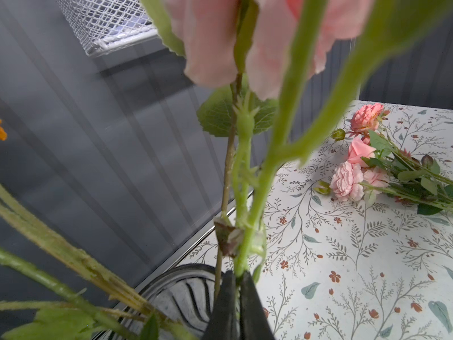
**Are both of these false from the camera's view: 'the pink flower at (345, 187) is right of the gripper' and 'the gripper is left of the pink flower at (345, 187)'?**
no

**Is the pixel column number of the pink flower at (345, 187) lower than that of the image's centre column?**
no

